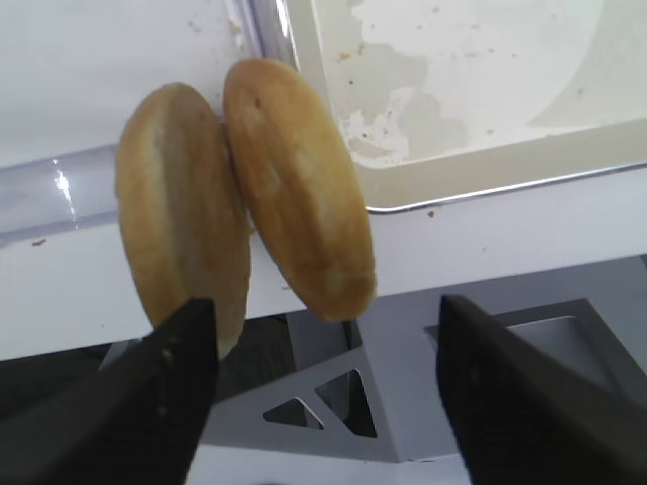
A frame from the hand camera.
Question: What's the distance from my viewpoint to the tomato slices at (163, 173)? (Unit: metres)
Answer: This photo doesn't show any tomato slices.

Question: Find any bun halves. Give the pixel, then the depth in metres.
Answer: (247, 190), 0.189 m

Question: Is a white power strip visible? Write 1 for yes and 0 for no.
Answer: 0

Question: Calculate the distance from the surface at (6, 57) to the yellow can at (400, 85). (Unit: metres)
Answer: I'd need a view that shows the yellow can, and this one doesn't.

